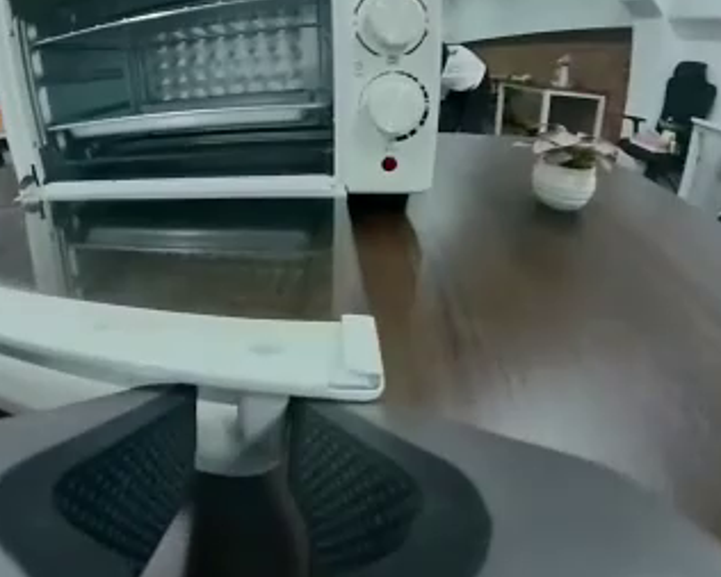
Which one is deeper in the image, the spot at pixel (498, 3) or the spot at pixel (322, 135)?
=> spot at pixel (498, 3)
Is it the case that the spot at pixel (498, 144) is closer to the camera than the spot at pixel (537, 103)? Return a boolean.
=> True
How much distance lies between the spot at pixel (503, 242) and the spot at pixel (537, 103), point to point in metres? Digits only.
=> 4.699
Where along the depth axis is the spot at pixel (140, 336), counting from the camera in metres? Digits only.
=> 0.092
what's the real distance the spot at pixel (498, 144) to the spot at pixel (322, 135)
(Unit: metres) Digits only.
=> 0.419
